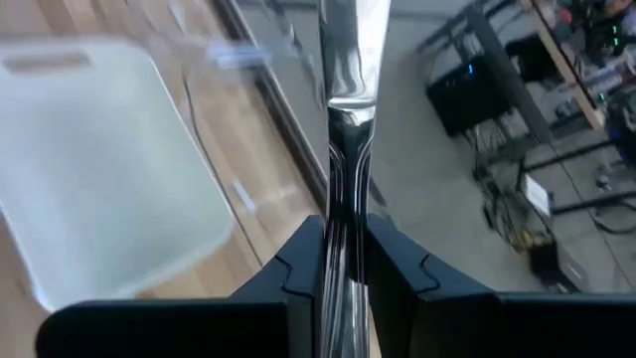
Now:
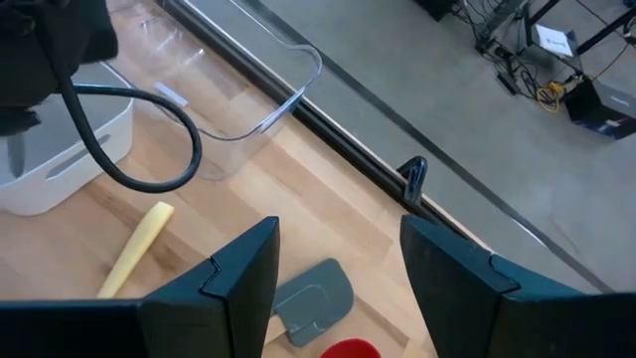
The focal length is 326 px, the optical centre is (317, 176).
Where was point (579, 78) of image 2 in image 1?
[548, 236]
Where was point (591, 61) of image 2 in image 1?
[560, 225]
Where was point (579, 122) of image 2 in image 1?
[536, 275]
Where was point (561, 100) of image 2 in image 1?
[528, 251]
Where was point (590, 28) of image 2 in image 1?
[568, 196]
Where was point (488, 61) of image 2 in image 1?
[479, 189]
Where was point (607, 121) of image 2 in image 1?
[558, 284]
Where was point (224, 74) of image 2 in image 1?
[294, 183]
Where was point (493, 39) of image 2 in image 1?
[489, 172]
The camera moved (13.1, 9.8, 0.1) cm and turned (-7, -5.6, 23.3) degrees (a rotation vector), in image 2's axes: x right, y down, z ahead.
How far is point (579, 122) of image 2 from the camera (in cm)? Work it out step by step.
Same point in image 1: (536, 275)
Lens distortion: small
With the camera's turn undone = (536, 275) rotated by (7, 5.6, -23.3) degrees = (597, 134)
Shift in x = 597 - 579 = 18 px
Pixels from centre = 597 - 317 = 280 px
Depth = (focal length × move right - pixels from centre × move ahead) / shift = (326 × 13.1 - 280 × 0.1) / 18 = (4270.6 - 28) / 18 = 4242.6 / 18 = 235.7 cm
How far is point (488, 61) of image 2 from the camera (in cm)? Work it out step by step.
Same point in image 1: (479, 189)
Lens distortion: small
With the camera's turn undone = (479, 189) rotated by (7, 5.6, -23.3) degrees = (506, 73)
Shift in x = 506 - 488 = 18 px
Pixels from centre = 506 - 317 = 189 px
Depth = (focal length × move right - pixels from centre × move ahead) / shift = (326 × 13.1 - 189 × 0.1) / 18 = (4270.6 - 18.9) / 18 = 4251.7 / 18 = 236.2 cm
